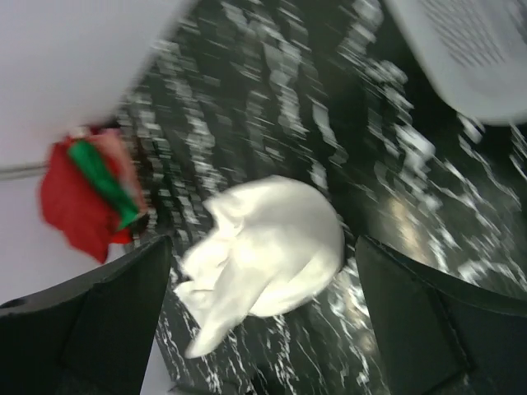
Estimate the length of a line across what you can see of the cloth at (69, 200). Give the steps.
True span: about 23.3 cm
Edge pixels: (47, 172), (107, 250)
Span in the image = sqrt((107 - 47)^2 + (250 - 172)^2) = 98 px
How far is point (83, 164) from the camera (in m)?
0.684
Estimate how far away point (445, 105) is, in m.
0.304
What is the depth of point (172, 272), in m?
0.749
